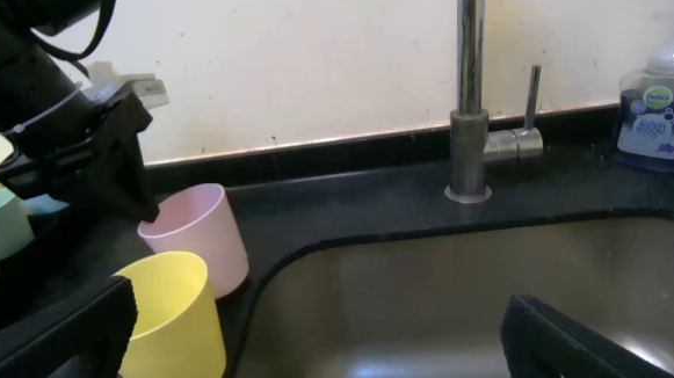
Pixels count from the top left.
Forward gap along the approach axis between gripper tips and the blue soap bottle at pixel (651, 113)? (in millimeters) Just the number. 300
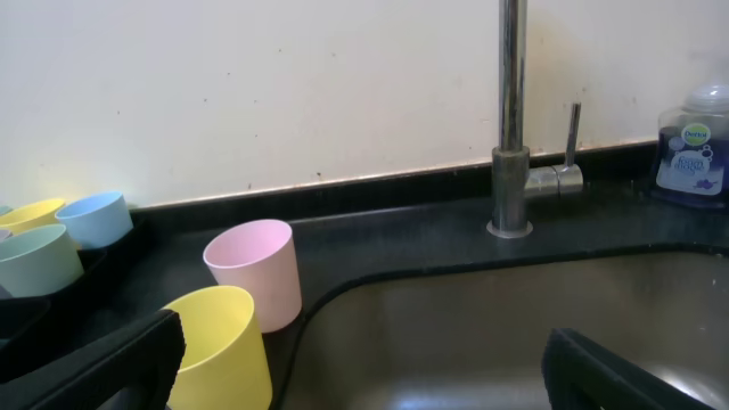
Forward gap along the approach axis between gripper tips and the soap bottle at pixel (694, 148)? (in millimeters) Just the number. 297
